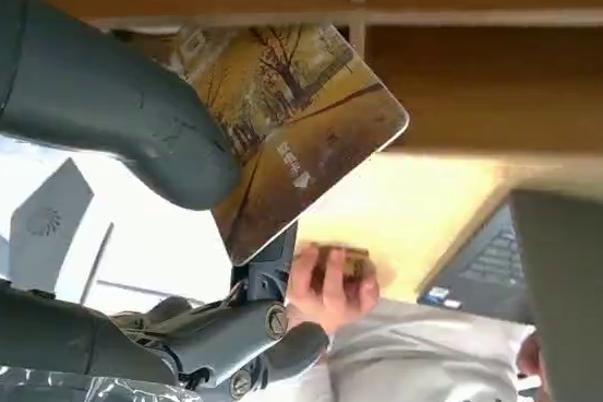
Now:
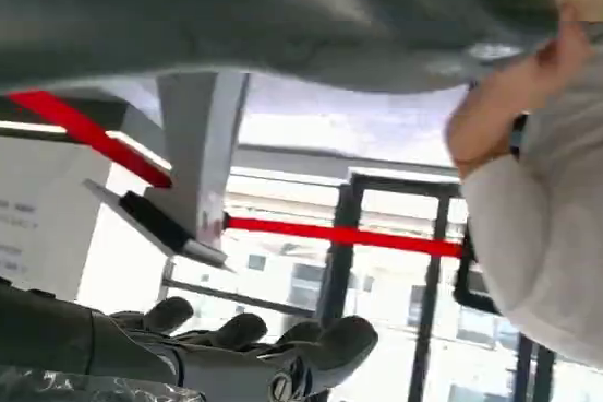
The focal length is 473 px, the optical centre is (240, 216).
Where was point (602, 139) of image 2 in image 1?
[374, 358]
